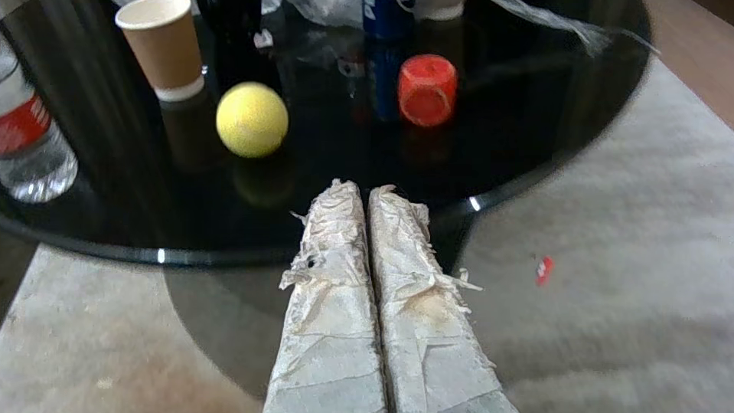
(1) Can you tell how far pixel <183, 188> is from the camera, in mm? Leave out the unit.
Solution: 443
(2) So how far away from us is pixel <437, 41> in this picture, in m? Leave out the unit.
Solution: 0.610
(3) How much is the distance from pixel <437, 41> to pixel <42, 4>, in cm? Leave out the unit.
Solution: 66.1
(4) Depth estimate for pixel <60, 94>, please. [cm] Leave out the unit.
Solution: 57.6
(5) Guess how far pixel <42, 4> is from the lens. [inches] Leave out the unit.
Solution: 30.9
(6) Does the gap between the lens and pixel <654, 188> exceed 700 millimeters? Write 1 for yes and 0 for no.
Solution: 1
